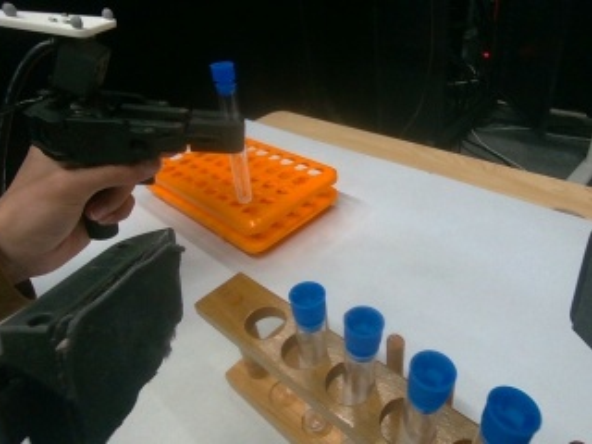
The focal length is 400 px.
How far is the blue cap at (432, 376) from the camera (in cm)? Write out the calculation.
Actual size ~ 2.1 cm
Opposite edges: (428, 413), (435, 353)
Size in pixels = sqrt((435 - 428)**2 + (413 - 353)**2) = 60 px
Depth = focal length * actual size / size in pixels = 400 * 2.1 / 60 = 14.0 cm
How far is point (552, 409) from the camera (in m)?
0.25
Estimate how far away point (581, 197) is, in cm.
45.6
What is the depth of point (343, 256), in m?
0.39
